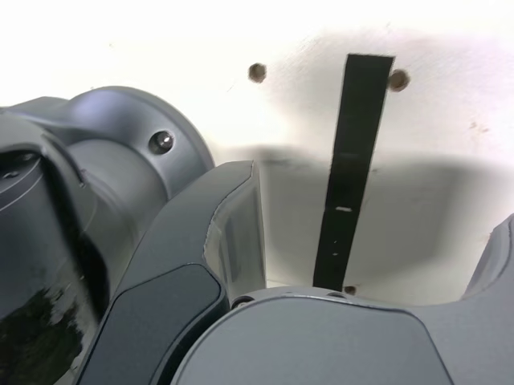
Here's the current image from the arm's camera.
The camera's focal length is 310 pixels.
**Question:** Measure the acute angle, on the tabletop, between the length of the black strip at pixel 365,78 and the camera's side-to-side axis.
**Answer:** ~89 deg

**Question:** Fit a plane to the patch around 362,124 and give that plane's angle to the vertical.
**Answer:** ~90 deg

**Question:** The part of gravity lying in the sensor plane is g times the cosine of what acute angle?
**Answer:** ~56 deg

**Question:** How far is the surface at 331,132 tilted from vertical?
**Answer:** ~90 deg

